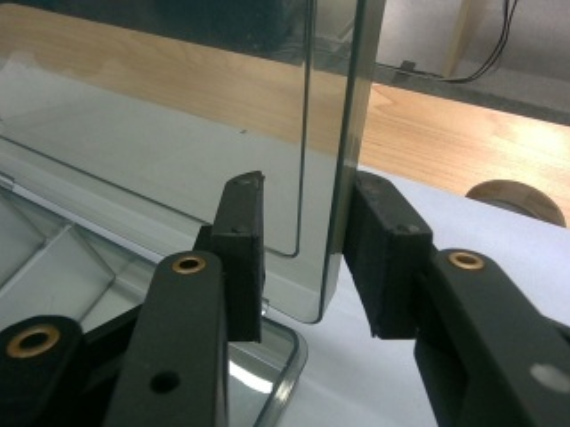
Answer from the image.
Operator: Tell me the distance from the viewpoint to pixel (544, 148). Report lengths in millimeters. Format: JSON
Robot: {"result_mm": 235}
Operator: Tell me the distance from the viewpoint to pixel (66, 244). Report lengths in millimeters. Format: JSON
Robot: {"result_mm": 143}
Operator: Tell me the distance from the viewpoint to pixel (481, 79). Report lengths in millimeters. Format: JSON
Robot: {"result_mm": 1348}
Operator: Tell me the distance from the viewpoint to pixel (237, 299). Report lengths in millimeters. Format: JSON
Robot: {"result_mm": 80}
Operator: Tell me the distance from the viewpoint to pixel (383, 70). Report lengths in millimeters. Format: JSON
Robot: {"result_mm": 1444}
Operator: Tell me the distance from the viewpoint to pixel (198, 274). Report lengths in millimeters. Format: JSON
Robot: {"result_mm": 68}
Operator: Can you measure pixel (383, 70) to pixel (237, 299), in millimeters? Format: JSON
Robot: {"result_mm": 1519}
